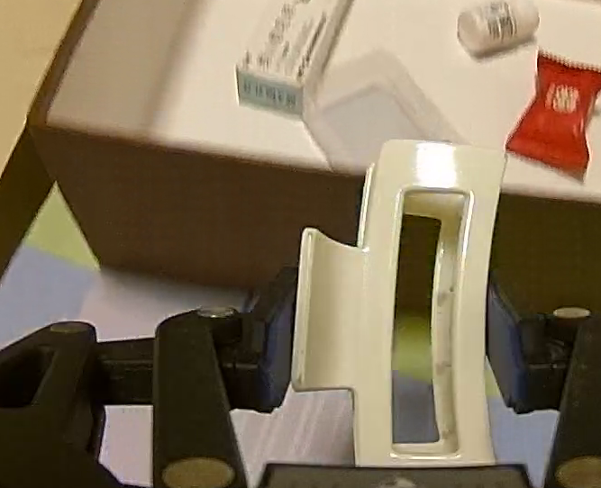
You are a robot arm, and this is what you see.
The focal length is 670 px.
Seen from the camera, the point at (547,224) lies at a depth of 22.4 centimetres.
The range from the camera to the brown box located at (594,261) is 24.5 centimetres.
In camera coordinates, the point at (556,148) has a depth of 34.5 centimetres.
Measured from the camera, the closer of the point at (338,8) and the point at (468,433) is the point at (468,433).
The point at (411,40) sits 39.5 centimetres from the camera.
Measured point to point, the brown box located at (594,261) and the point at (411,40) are 20.7 centimetres apart.
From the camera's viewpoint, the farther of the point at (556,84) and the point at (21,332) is the point at (556,84).
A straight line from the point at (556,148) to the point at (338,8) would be 15.1 centimetres long.
